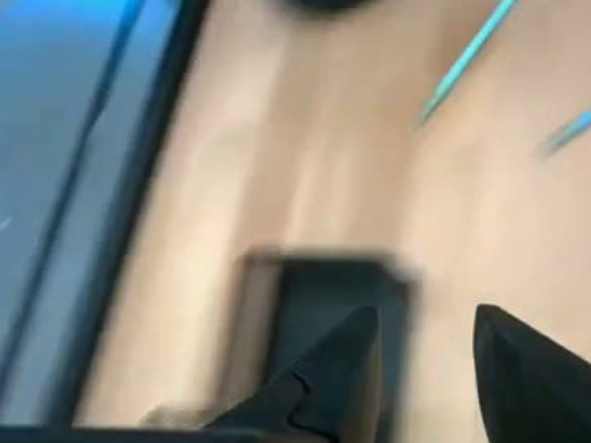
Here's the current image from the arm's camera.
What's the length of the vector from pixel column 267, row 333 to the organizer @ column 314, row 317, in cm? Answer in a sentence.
Pixel column 267, row 333 and the organizer @ column 314, row 317 are 4 cm apart.
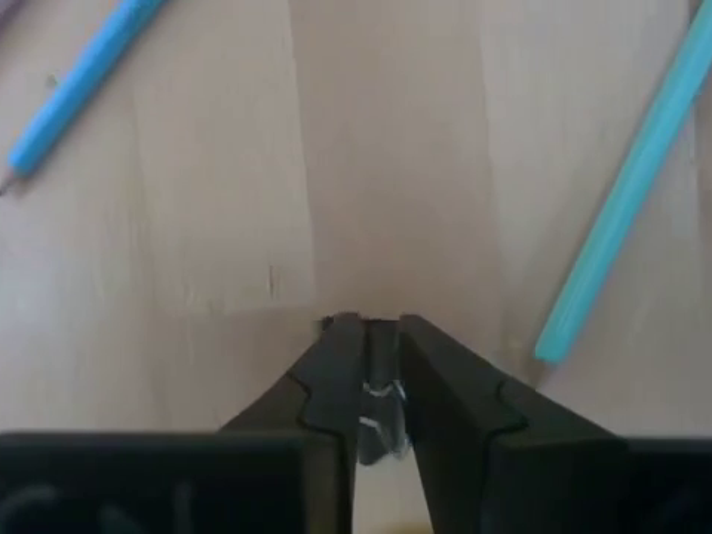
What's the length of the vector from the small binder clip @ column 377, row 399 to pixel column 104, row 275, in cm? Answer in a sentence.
The small binder clip @ column 377, row 399 and pixel column 104, row 275 are 8 cm apart.
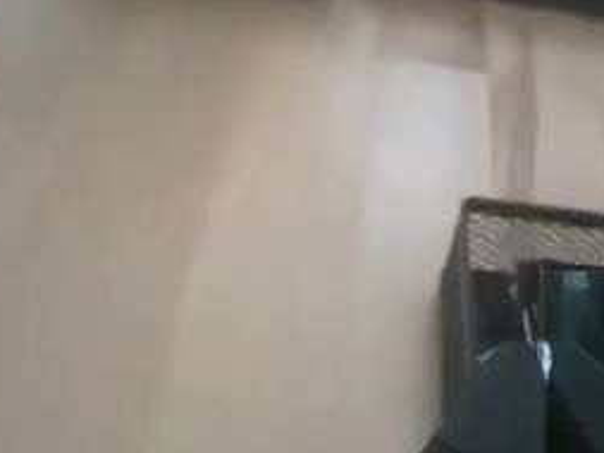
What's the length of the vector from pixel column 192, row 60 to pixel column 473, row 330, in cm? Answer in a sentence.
Pixel column 192, row 60 and pixel column 473, row 330 are 16 cm apart.
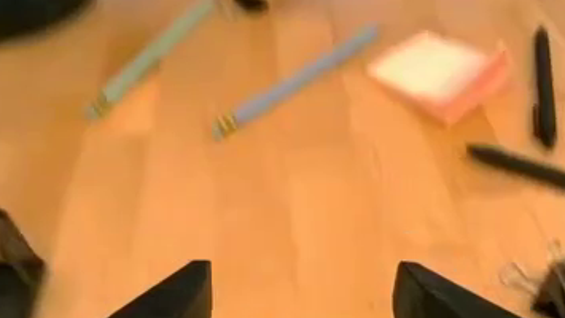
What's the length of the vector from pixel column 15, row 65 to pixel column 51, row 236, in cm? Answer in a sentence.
Pixel column 15, row 65 and pixel column 51, row 236 are 19 cm apart.
